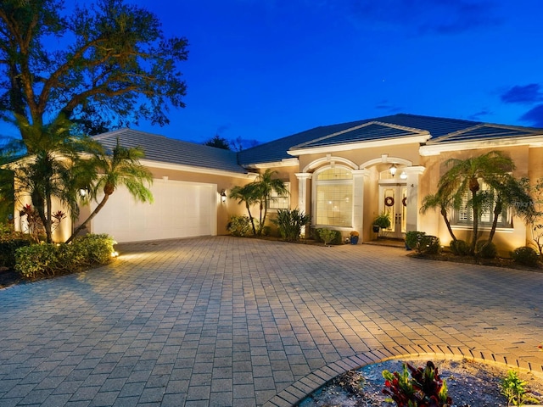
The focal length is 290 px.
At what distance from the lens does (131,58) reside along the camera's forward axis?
13.9m

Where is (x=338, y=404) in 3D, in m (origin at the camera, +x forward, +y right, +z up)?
(2.60, 0.59, -1.77)

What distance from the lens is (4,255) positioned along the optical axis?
7.76m

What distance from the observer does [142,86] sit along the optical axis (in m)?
15.5

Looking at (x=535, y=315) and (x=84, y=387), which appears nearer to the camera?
(x=84, y=387)

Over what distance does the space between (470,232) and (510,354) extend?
8083 mm

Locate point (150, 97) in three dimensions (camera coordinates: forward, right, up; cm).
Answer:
(1596, -655, 577)

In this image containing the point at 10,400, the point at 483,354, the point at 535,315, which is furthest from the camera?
the point at 535,315

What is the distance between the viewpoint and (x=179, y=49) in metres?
14.9

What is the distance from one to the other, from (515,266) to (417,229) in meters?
3.17

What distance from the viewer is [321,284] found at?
6457 mm

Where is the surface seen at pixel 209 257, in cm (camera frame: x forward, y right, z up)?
(945, -197, -173)

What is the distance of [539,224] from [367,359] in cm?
932

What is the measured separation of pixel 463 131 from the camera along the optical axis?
10.6 m

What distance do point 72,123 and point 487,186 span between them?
1295cm

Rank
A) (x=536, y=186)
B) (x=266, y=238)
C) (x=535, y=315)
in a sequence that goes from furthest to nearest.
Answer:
1. (x=266, y=238)
2. (x=536, y=186)
3. (x=535, y=315)

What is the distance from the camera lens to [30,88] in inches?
539

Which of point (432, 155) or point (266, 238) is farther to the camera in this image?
point (266, 238)

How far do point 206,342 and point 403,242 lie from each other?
1121 cm

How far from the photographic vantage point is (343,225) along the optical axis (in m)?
13.1

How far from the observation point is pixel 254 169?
17016 millimetres

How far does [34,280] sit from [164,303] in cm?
373

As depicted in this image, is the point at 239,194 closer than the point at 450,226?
No
